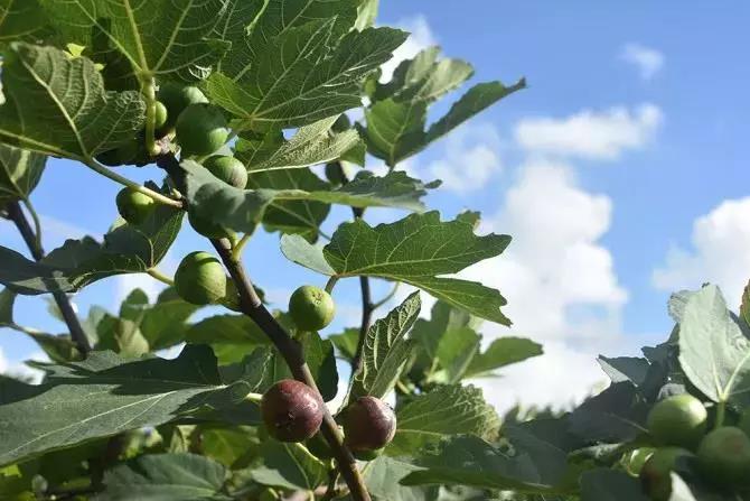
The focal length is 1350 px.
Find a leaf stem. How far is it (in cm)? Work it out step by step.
Location: (131, 184)
Edge pixels: (83, 160), (183, 207)
Span in pixels = √((183 − 83)² + (207 − 160)²) = 110 px
Physical span ≈ 6.6 cm
Depth = focal length × physical span / span in pixels = 1350 × 6.6 / 110 = 81.0 cm
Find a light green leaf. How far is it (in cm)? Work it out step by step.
Location: (409, 258)
Edge pixels: (281, 240), (505, 300)
Span in pixels = √((505 − 281)² + (300 − 240)²) = 232 px
Physical span ≈ 15.5 cm
Depth = focal length × physical span / span in pixels = 1350 × 15.5 / 232 = 90.2 cm
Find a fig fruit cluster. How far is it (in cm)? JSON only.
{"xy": [724, 452], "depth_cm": 65.9}
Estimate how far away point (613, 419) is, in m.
0.739
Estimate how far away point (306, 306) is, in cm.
91.6
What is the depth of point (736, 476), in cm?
65.6
